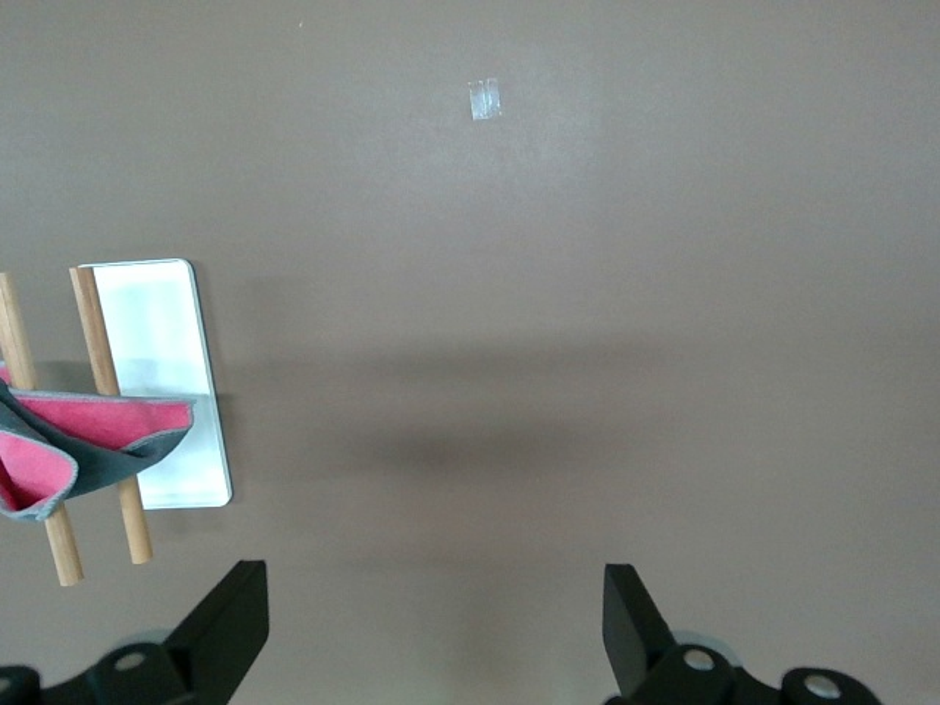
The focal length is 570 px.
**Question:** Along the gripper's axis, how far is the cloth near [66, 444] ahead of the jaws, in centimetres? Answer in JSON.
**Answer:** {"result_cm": 23.8}

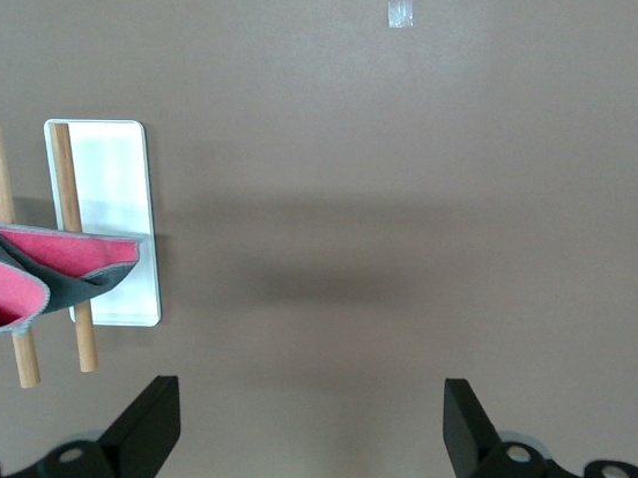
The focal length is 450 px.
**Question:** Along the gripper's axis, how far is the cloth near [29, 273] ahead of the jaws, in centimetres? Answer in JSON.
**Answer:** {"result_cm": 20.9}

